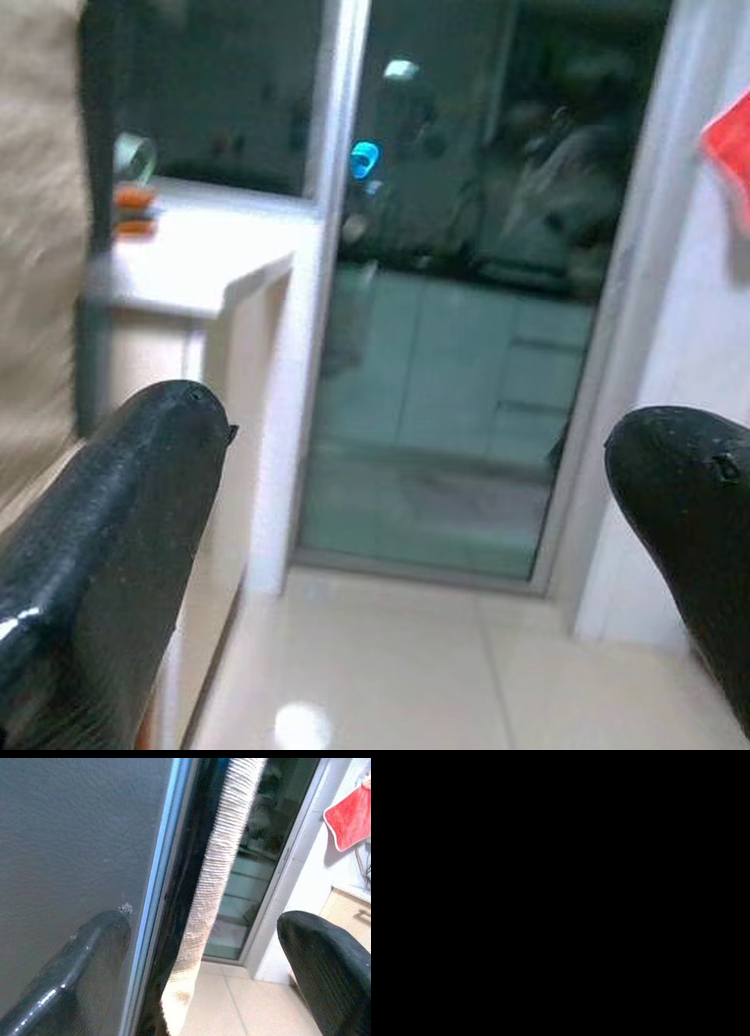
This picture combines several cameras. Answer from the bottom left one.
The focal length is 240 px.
I need the actual distance from pixel column 264, row 900 to the hanging beige woven cloth strip at column 226, row 856, not the on-screen one. Round it.
It's about 118 centimeters.

depth check: pixel column 342, row 856 vs pixel column 167, row 931, which is farther
Pixel column 342, row 856 is the more distant one.

From the viewpoint of this shot, is the hanging beige woven cloth strip at column 226, row 856 under 20 centimeters away? (Y/N)
Y

Can you tell how far pixel column 350, row 907 is from the camera? Round it.
104 centimeters from the camera.

Depth-wise, pixel column 264, row 900 or pixel column 42, row 795: which comes first?
Pixel column 42, row 795 is closest.

Range to pixel column 88, row 928? Round it.
It's roughly 8 centimeters from the lens.

What is the depth value of pixel column 299, row 952? Round it.
Maybe 8 centimeters.

Find the real distance, not the image one, between pixel column 167, row 931 and pixel column 88, row 928. Round it.
They're about 5 centimeters apart.

